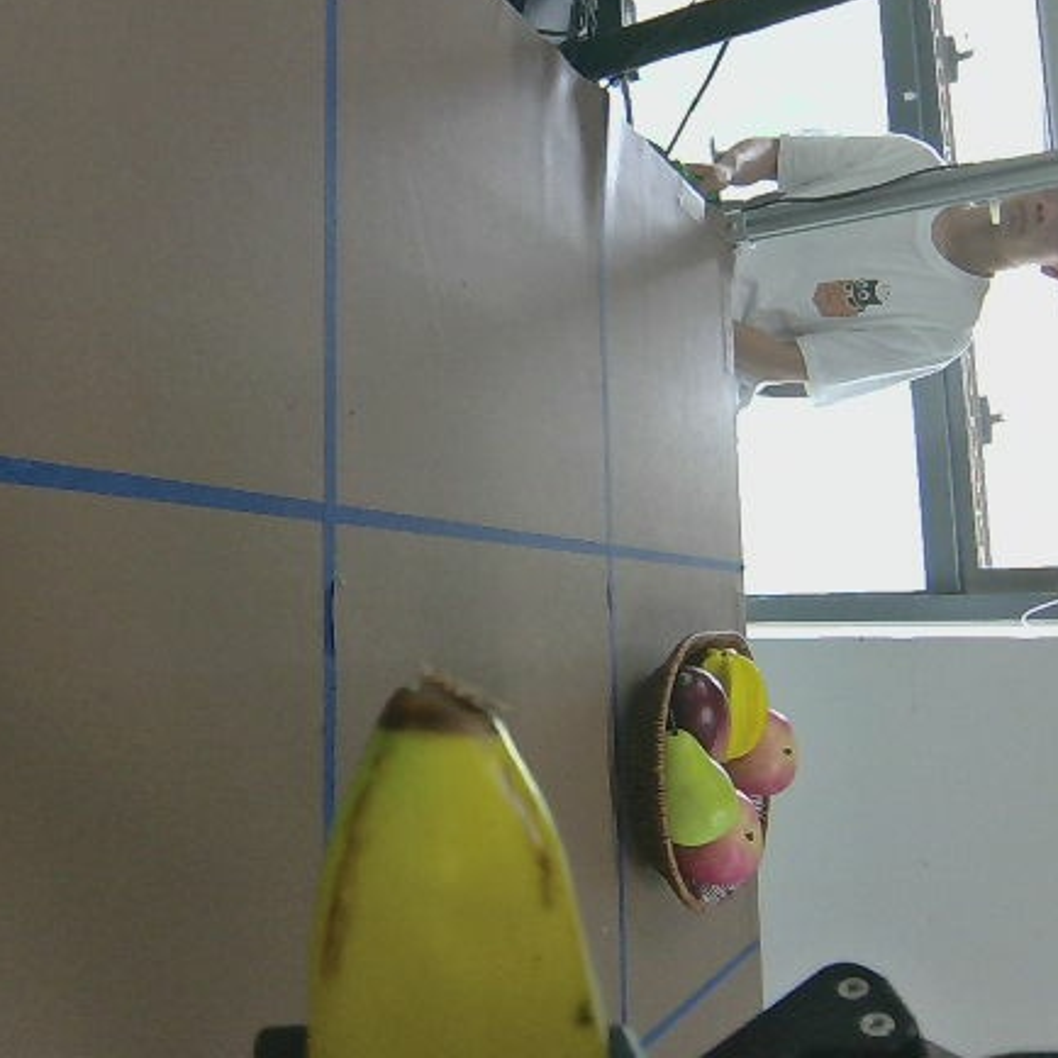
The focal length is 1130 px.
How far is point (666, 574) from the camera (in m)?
1.039
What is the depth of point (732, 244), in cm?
131.5
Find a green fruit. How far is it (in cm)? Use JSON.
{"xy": [698, 791], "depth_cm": 87.6}
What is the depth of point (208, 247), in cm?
53.2
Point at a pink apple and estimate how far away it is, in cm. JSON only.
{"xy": [720, 864], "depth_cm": 91.9}
